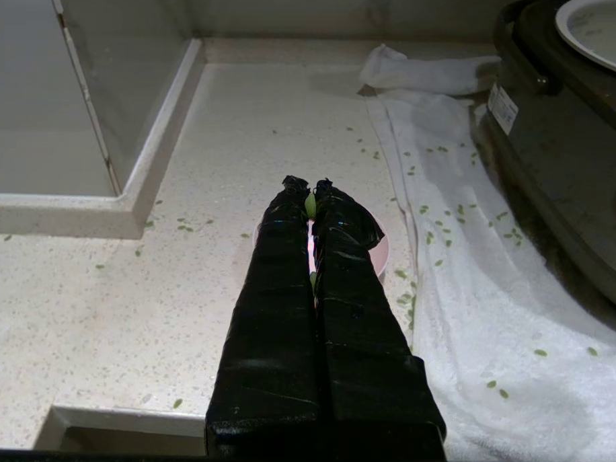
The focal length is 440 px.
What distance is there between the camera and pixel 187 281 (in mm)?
405

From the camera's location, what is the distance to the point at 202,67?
72.5cm

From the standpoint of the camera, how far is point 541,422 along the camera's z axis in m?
0.326

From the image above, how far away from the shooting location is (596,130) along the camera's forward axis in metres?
0.352

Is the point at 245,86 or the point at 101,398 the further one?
the point at 245,86

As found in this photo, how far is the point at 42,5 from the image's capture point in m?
0.288

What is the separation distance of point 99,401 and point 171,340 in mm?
72

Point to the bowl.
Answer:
(380,248)

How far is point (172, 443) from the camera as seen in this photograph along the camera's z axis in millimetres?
322

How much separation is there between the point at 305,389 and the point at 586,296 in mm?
420

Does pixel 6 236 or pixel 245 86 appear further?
pixel 245 86

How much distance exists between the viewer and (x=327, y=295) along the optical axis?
0.308 ft

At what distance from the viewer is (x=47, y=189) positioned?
0.407m

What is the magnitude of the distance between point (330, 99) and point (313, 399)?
63.7 centimetres

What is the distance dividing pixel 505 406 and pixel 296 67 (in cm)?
59.7

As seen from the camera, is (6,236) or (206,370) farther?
(6,236)

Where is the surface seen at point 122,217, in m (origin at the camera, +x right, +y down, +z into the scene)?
(-0.185, -0.013, 0.416)

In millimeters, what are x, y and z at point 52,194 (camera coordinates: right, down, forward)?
(-255, -37, 411)
